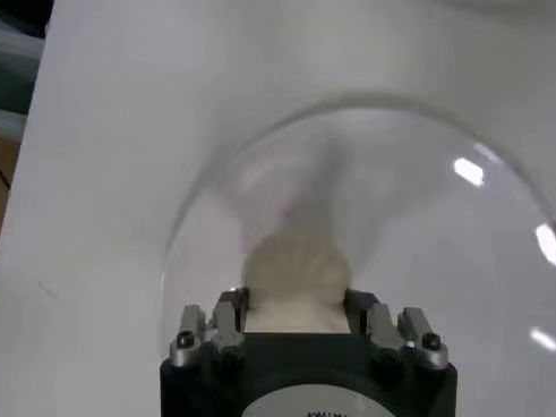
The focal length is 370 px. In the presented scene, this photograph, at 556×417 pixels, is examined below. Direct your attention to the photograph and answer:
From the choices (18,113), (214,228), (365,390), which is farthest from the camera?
(18,113)

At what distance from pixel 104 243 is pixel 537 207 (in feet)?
1.123

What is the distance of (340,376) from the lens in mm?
138

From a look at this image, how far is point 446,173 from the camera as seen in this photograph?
29.2 centimetres

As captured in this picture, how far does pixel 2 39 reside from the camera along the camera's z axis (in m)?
0.787

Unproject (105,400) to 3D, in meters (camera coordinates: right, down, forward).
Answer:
(-0.137, 0.152, 0.291)

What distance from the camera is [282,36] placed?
0.303 meters

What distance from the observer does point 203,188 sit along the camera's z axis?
29.8cm

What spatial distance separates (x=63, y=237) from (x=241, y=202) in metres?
0.145

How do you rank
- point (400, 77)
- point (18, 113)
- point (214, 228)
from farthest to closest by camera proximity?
1. point (18, 113)
2. point (400, 77)
3. point (214, 228)

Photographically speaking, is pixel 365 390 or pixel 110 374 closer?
pixel 365 390

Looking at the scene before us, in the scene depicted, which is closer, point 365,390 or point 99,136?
point 365,390

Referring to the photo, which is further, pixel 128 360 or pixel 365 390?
pixel 128 360

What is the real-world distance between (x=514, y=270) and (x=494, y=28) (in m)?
0.202

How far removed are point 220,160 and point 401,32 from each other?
0.184 meters

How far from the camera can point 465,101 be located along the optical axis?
309mm

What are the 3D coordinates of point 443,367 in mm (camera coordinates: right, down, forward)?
(66, 63, 147)

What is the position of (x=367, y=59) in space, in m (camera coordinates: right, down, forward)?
(0.074, -0.123, 0.306)

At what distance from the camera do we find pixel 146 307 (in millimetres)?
294

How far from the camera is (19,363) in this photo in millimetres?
288

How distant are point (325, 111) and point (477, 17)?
6.02 inches

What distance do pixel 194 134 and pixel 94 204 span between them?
9.7 cm

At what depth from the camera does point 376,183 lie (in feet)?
0.965
